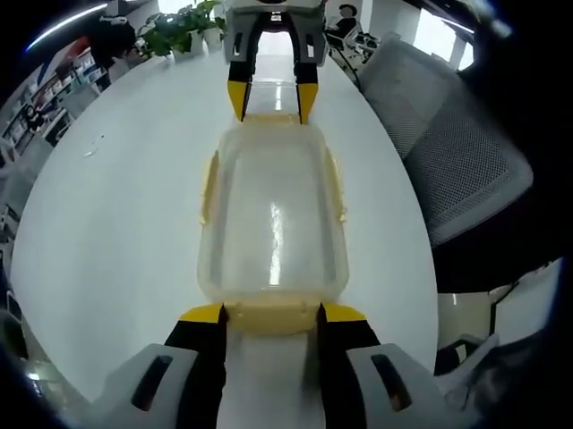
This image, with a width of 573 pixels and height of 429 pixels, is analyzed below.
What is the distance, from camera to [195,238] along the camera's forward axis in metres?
0.169

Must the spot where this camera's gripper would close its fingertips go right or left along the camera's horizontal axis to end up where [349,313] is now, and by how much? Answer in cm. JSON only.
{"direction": "right", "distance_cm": 4.1}

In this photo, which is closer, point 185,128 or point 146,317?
point 146,317

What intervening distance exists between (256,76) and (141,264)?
1.390 feet

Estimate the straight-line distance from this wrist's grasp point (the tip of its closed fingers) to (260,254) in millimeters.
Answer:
29

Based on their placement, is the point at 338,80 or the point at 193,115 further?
the point at 338,80

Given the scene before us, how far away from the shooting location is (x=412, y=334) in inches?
4.87

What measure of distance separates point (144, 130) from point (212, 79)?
0.701 feet

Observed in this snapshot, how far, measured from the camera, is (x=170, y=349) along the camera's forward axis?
5.2cm

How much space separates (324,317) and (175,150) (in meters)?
0.261

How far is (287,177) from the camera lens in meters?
0.168

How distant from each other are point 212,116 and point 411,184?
1.019 feet

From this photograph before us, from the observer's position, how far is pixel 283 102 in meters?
0.278

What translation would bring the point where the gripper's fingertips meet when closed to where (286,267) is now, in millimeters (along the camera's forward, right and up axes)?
(8, 7, 14)

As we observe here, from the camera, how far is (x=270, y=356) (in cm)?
12.3

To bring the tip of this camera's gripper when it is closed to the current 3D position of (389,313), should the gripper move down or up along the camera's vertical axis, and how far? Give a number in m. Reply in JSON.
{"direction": "down", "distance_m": 0.038}

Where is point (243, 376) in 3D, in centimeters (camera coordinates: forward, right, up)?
(11.3, -3.1, -13.2)

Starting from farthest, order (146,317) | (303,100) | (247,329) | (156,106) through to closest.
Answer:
(156,106) → (303,100) → (146,317) → (247,329)

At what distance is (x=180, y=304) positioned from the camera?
0.457 feet

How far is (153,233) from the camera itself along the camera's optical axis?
16.9 cm

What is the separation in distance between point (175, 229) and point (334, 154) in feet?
0.665

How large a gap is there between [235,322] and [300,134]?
0.617 feet

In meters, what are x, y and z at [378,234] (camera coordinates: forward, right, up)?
(0.172, 0.098, -0.018)

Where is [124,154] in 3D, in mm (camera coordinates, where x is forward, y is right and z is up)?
(231, -267, 108)

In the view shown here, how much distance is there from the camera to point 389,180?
0.205 metres

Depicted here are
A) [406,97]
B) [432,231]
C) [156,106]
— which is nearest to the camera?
[432,231]

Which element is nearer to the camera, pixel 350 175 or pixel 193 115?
pixel 350 175
